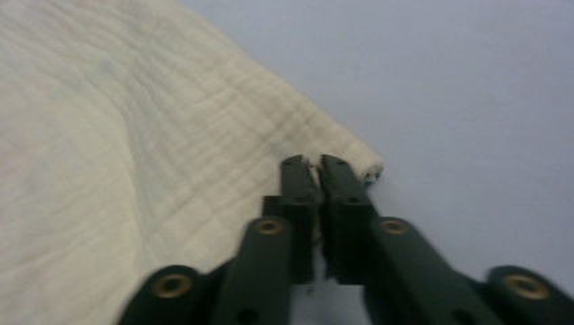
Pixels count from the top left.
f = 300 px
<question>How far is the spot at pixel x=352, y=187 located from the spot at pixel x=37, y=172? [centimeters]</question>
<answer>14.7 centimetres</answer>
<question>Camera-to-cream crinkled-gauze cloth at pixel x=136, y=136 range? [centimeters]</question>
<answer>14.0 centimetres</answer>
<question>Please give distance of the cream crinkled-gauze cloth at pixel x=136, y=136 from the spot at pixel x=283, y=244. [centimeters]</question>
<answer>10.9 centimetres</answer>
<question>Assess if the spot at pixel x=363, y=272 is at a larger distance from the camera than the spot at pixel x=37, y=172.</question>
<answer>No</answer>
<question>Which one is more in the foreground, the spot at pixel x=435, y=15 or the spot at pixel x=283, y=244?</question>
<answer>The spot at pixel x=283, y=244</answer>
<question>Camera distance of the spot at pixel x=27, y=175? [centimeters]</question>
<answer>13.7 centimetres</answer>
